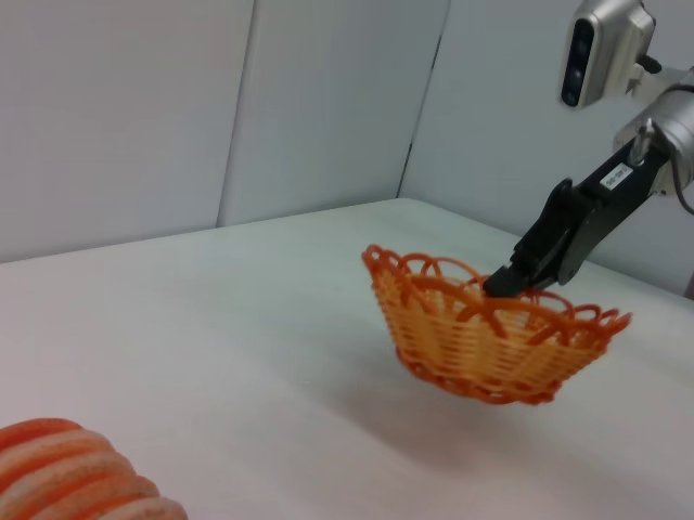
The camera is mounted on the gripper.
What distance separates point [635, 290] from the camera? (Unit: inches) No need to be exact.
around 28 inches
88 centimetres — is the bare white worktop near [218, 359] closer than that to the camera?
yes
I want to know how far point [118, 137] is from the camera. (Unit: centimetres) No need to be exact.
around 47 centimetres
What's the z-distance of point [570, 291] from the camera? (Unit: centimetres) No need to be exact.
around 65 centimetres
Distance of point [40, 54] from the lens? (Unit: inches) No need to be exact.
around 16 inches
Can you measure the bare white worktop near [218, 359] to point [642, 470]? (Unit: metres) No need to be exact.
around 0.25 metres
